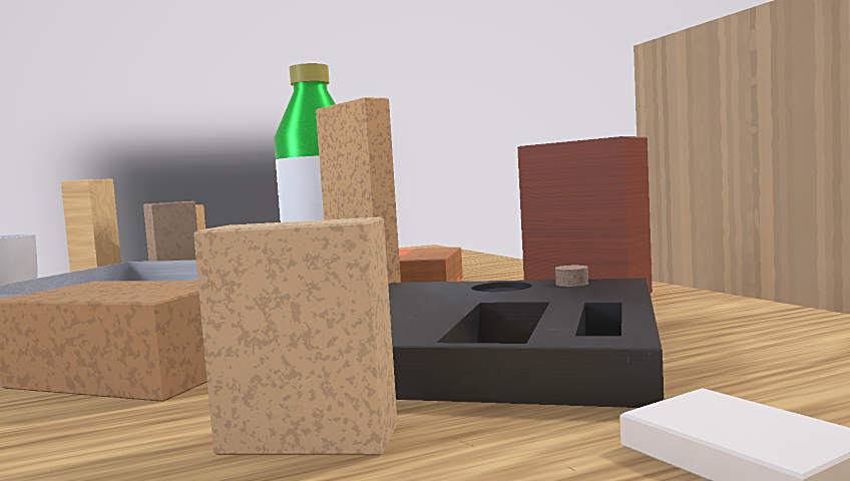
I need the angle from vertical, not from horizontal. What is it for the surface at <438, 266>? 0 degrees.
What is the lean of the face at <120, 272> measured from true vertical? 0 degrees.
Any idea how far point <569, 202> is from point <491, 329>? 5.3 in.
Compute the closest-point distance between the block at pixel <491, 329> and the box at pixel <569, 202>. 1.4 in.
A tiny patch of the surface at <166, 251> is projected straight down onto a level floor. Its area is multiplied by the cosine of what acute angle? 90 degrees.
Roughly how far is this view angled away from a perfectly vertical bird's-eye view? 85 degrees.
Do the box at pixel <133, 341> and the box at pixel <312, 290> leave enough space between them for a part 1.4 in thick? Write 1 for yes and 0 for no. 1
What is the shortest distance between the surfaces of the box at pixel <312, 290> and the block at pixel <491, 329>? 1.1 in.
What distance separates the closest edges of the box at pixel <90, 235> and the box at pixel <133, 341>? 7.9 in.
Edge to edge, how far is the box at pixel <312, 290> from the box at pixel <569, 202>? 9.0 in.
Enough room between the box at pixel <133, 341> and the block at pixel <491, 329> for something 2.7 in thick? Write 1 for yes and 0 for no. 0
